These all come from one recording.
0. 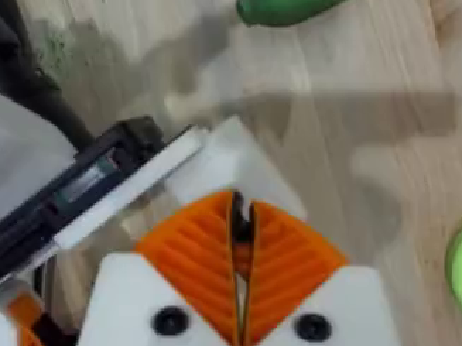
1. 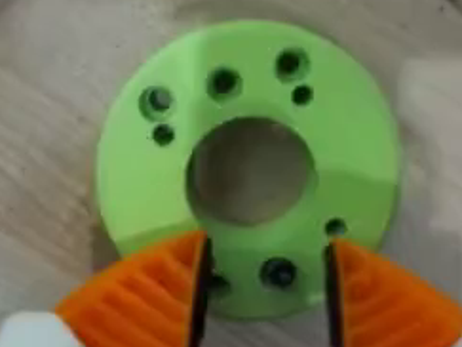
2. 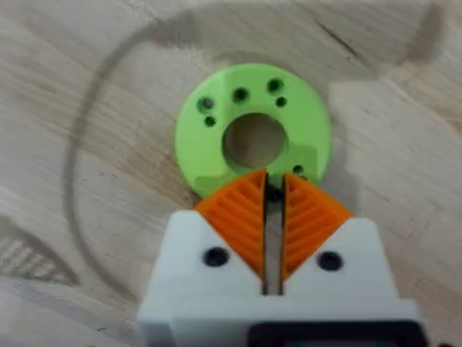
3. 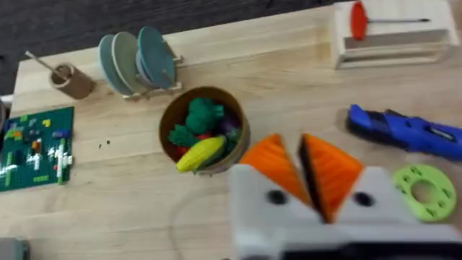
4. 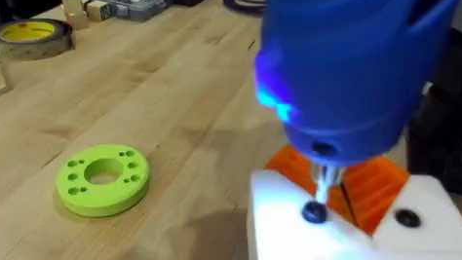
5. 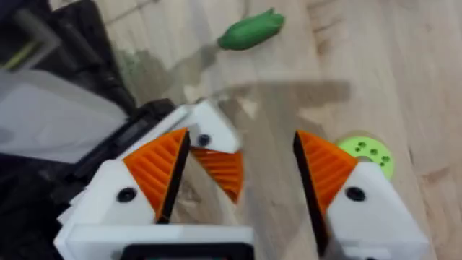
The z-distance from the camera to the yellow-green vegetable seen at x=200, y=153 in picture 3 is 378 mm.
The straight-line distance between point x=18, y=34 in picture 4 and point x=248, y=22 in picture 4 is 426 mm.
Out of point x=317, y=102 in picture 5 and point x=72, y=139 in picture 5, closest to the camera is point x=72, y=139 in picture 5.
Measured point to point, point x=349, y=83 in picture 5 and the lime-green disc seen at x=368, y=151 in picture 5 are 98 mm apart.
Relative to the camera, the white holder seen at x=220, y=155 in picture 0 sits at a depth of 209 mm.
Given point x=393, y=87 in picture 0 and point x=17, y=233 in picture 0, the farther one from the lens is point x=393, y=87 in picture 0.
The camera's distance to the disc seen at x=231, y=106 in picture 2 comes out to 189 mm.
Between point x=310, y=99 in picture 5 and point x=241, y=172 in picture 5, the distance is 193 mm.
